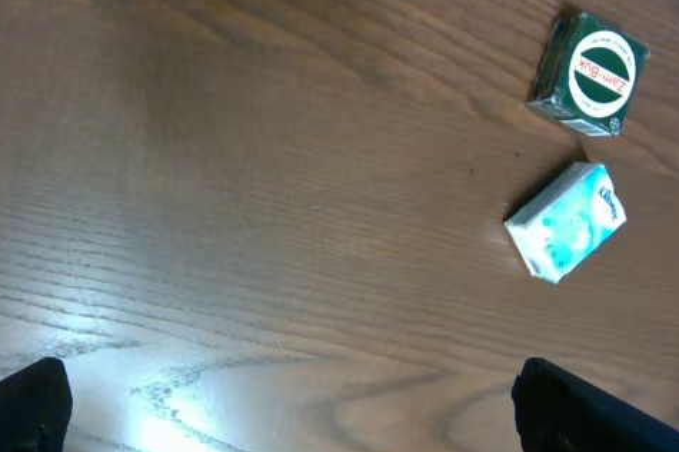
> Quick one: fingertip distance to the green pack at pixel (593, 60)? No need to be exact. Tell me briefly.
33cm.
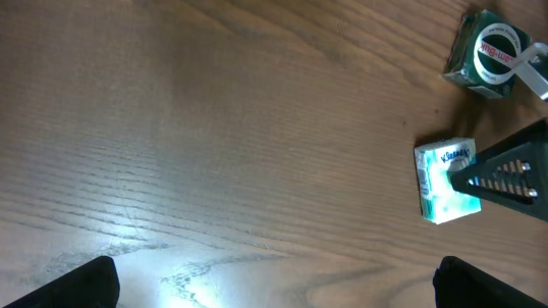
> Quick one: fingertip distance to the green box at pixel (491, 42)? No need to be exact. Tell me briefly.
33cm.
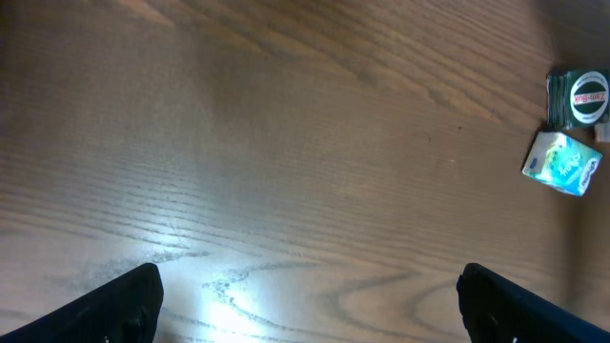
> Quick one: fingertip distance to the green tissue pack at pixel (562, 161)? No need to be exact. Tell me briefly.
39cm.
